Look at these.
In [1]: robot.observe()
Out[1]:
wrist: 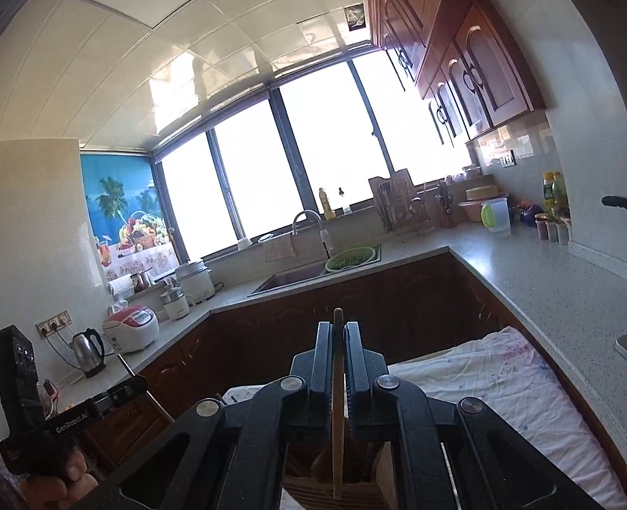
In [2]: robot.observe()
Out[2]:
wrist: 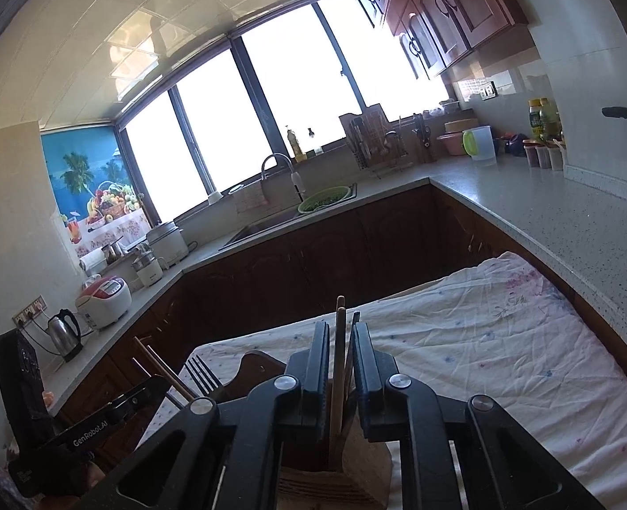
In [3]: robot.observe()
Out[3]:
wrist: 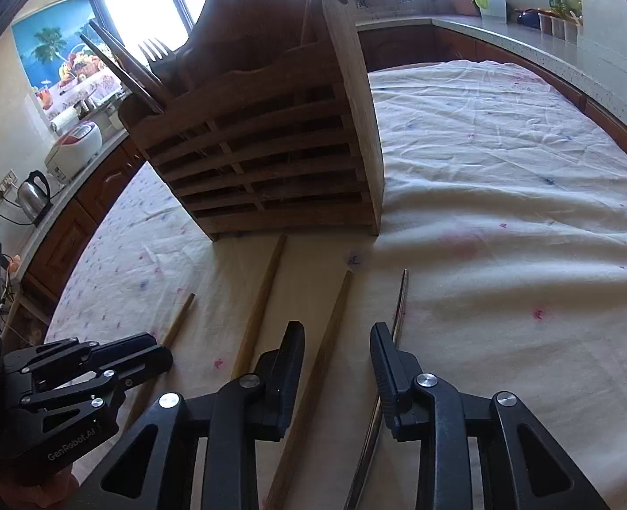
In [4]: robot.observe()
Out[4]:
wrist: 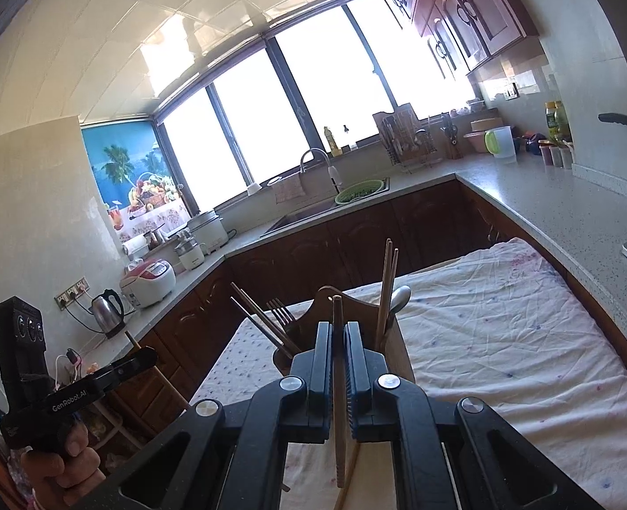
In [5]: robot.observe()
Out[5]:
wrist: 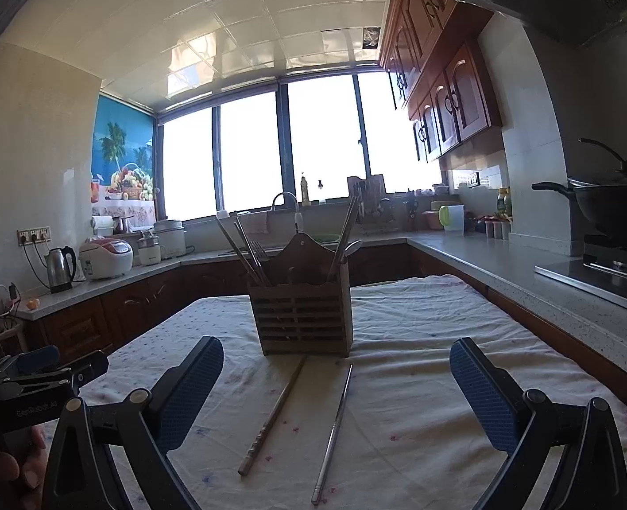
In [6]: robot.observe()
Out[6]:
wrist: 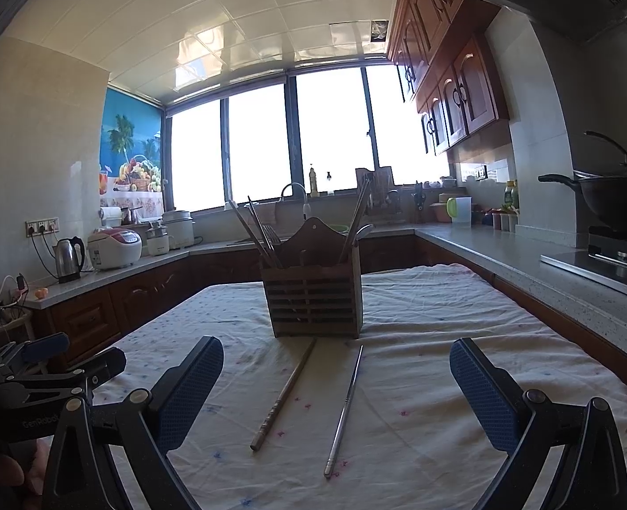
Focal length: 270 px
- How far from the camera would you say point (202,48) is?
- 1.50 meters
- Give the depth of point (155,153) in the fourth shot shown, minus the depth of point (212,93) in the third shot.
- 2.03 meters
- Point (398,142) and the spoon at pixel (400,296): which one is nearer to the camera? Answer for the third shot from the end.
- the spoon at pixel (400,296)
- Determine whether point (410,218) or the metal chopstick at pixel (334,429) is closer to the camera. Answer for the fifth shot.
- the metal chopstick at pixel (334,429)
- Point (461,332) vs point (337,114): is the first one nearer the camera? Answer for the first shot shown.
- yes
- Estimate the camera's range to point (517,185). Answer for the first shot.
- 1.19 meters
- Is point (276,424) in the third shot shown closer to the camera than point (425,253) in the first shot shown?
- yes
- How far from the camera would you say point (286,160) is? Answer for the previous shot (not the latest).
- 2.23 meters
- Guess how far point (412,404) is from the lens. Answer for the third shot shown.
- 0.07 meters
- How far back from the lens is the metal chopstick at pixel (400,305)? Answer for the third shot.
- 0.13 meters
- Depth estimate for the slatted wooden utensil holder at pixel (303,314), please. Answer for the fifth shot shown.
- 0.40 meters
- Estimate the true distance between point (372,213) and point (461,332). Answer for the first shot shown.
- 0.96 meters
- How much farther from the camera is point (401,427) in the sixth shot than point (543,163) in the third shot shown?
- 0.04 meters
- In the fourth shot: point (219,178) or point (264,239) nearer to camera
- point (264,239)
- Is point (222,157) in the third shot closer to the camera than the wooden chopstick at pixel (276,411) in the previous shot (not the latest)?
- yes
